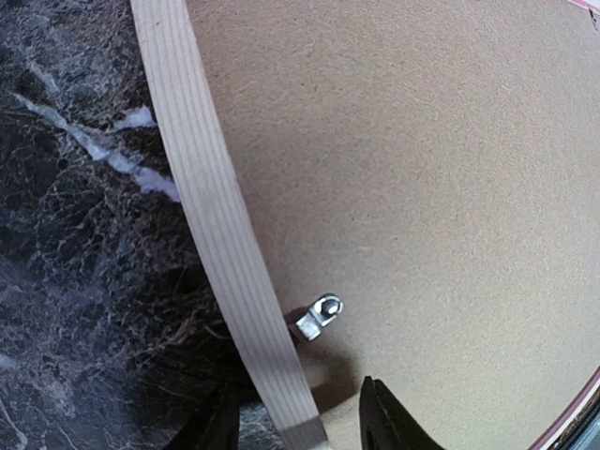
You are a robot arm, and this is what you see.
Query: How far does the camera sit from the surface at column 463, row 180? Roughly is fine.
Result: 4 inches
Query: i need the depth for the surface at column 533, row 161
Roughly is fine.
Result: 5 inches
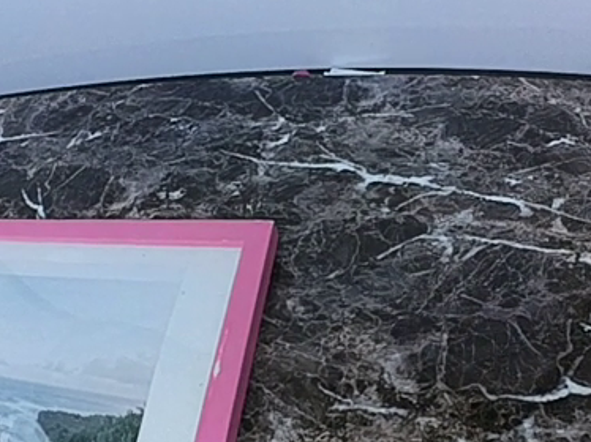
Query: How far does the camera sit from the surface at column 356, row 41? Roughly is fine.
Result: 21 inches
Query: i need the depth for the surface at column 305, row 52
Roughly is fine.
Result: 22 inches
